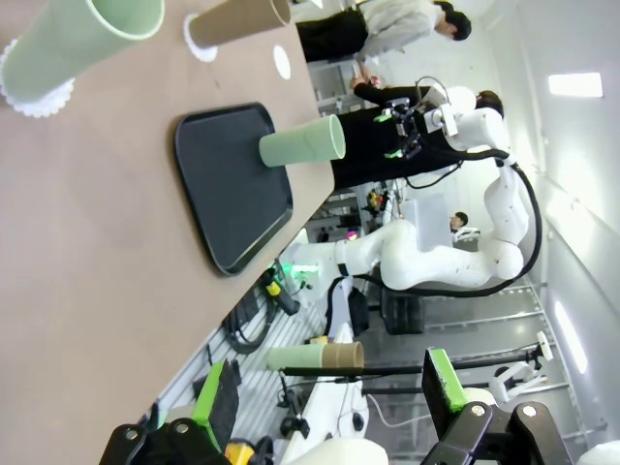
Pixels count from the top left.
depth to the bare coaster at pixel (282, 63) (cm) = 86.9
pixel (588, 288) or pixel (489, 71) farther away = pixel (489, 71)
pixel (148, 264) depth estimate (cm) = 40.0
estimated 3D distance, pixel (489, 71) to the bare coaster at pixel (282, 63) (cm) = 459.9
